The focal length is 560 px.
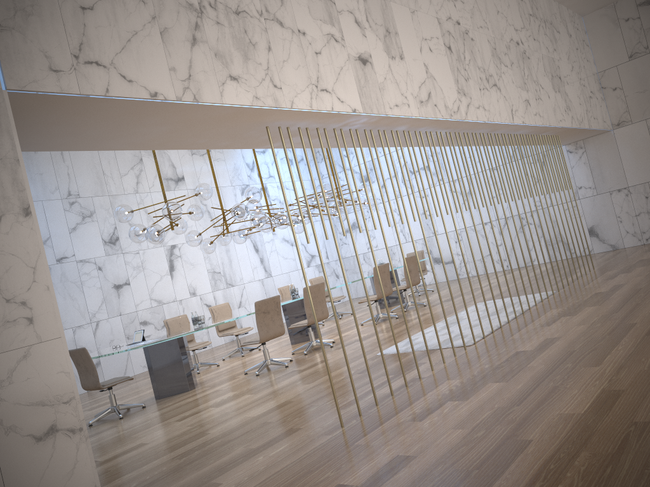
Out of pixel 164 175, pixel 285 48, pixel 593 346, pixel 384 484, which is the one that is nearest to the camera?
pixel 384 484

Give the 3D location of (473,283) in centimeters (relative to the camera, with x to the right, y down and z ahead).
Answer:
(336, 90, 1275)

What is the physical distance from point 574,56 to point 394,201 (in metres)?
6.07

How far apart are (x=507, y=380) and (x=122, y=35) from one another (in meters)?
3.76

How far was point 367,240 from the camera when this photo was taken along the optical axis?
16.4 metres

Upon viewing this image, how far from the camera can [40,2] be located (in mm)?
2993

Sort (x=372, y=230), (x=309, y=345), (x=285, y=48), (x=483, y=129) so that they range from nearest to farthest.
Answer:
(x=285, y=48) → (x=483, y=129) → (x=309, y=345) → (x=372, y=230)

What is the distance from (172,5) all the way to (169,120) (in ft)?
2.44

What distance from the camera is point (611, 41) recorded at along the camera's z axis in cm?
1167

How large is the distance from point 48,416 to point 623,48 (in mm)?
12569

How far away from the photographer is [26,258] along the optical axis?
267 centimetres

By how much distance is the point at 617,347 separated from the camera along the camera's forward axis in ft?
15.4

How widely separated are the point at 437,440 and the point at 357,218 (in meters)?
2.15

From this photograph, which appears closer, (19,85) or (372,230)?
(19,85)

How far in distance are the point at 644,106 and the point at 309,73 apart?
9646 mm

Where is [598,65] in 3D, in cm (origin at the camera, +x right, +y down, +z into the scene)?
(577, -376, 1189)

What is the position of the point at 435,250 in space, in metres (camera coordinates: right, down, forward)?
(2.95, 0.19, 14.97)

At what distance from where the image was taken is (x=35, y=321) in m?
2.64

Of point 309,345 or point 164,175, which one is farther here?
point 164,175

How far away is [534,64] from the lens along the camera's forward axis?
350 inches

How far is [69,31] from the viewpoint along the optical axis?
121 inches

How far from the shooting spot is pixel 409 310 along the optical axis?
10728 millimetres

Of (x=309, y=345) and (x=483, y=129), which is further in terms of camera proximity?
(x=309, y=345)
